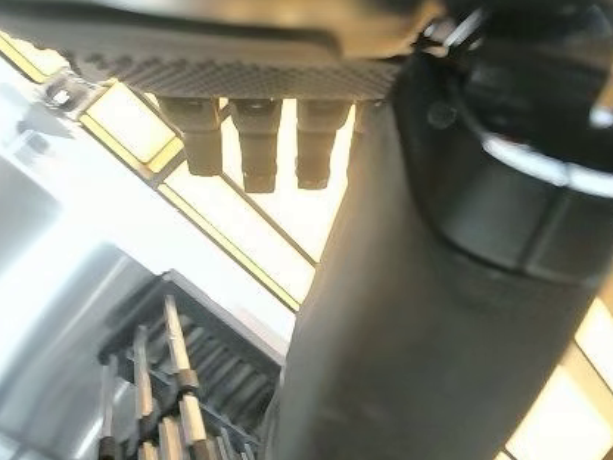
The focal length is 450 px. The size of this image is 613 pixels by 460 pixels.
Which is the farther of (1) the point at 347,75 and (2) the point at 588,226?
(1) the point at 347,75

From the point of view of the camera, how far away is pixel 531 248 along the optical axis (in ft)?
0.160

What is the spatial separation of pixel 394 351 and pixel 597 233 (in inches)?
1.08

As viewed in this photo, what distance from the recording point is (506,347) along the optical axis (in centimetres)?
5.7

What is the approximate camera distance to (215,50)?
0.062 metres

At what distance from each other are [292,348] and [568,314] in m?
0.043

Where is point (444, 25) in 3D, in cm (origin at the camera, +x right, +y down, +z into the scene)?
(1.7, -2.6, 5.6)

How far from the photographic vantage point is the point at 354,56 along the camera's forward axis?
66mm

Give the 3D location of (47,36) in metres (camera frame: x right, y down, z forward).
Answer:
(-0.035, -0.026, 0.060)

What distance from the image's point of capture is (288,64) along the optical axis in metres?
0.069

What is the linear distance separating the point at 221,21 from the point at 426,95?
27 mm

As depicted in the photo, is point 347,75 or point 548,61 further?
point 347,75

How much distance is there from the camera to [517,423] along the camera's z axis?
0.067 m

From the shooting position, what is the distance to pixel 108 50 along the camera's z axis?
0.212ft

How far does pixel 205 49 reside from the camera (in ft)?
0.203

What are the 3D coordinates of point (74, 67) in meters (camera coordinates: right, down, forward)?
(-0.037, -0.026, 0.070)

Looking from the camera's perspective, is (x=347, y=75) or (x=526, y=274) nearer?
(x=526, y=274)

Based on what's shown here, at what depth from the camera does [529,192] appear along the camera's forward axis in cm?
4.6

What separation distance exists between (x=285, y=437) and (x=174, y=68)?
2.64 inches

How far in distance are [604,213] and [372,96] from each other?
4.5cm
